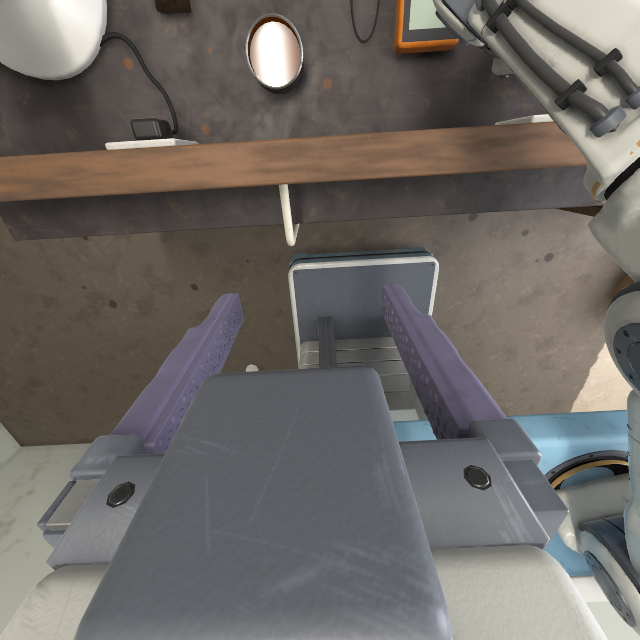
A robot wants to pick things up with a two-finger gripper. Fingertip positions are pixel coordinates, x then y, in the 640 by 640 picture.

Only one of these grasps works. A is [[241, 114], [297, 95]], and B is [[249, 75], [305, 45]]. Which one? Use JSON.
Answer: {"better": "B", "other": "slips"}

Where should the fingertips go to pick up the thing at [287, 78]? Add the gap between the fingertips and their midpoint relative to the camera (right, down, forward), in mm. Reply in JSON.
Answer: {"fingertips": [[248, 76], [306, 42]], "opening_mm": 90, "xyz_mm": [-59, -357, 398]}

